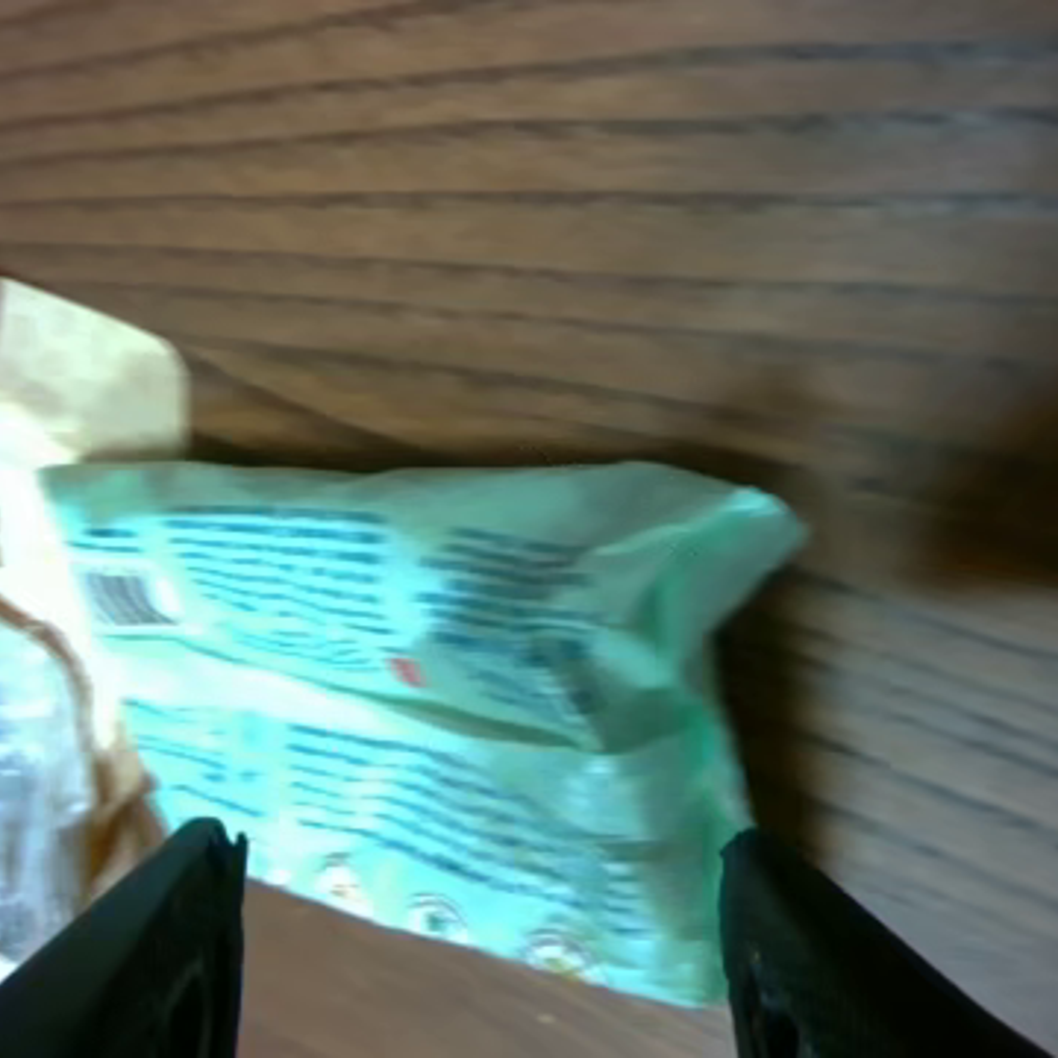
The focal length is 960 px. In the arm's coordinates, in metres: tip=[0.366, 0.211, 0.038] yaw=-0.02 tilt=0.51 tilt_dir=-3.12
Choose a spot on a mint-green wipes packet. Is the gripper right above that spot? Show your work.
Mint-green wipes packet: at (407, 645)
Where the gripper would land: (605, 740)
Offset right in the picture ≈ -0.029 m
Offset up in the picture ≈ 0.004 m
Picture right, in the arm's axes = (cos(yaw), sin(yaw)) = (cos(-0.02), sin(-0.02)) = (1.000, -0.020)
Picture up, in the arm's axes = (-sin(yaw), cos(yaw)) = (0.020, 1.000)
Move = offset right × picture right + offset up × picture up = -0.029 × (1.000, -0.020) + 0.004 × (0.020, 1.000) = (-0.029, 0.005) m
New position = tip + move = (0.366, 0.211) + (-0.029, 0.005) = (0.337, 0.216) m
Distance to move = √((-0.029)² + 0.005²) = 0.029 m
Lined up (within 0.02 m)? 0.029 ≥ 0.02, so no
